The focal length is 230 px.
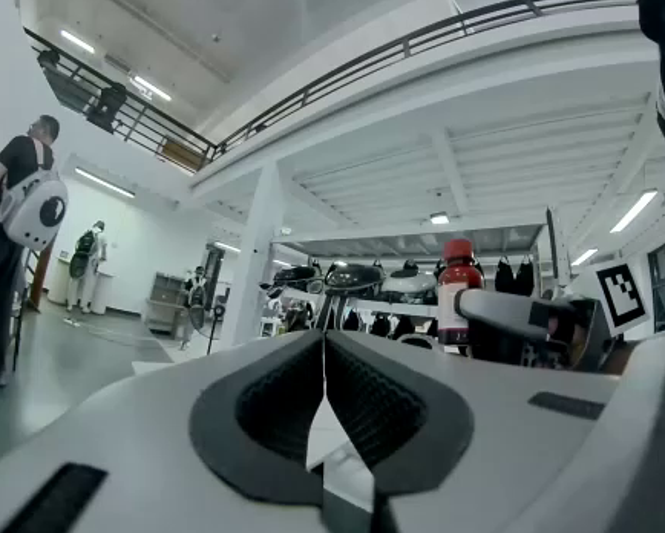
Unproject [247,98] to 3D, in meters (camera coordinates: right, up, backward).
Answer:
(-1.778, 3.408, -3.780)

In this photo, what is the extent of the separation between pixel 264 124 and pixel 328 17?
2177mm

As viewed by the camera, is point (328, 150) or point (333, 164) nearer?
point (328, 150)

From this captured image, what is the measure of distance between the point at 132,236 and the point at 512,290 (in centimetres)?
570.3

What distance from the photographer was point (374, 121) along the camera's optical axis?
55.36 inches

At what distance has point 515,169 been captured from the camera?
6.347 feet

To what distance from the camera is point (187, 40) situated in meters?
2.934

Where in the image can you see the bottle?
(458, 287)

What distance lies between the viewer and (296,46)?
3.031 meters

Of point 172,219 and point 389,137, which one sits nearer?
point 389,137

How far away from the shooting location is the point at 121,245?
355.6 cm

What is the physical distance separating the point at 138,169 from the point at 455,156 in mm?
4587

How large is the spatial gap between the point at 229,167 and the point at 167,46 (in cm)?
421.3

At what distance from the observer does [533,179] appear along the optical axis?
2015mm

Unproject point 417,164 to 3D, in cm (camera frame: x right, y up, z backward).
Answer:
(90.2, 103.2, -216.9)

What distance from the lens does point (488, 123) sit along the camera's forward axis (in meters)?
1.451

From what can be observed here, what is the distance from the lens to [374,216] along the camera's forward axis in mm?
3633

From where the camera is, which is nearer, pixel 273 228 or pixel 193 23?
pixel 273 228
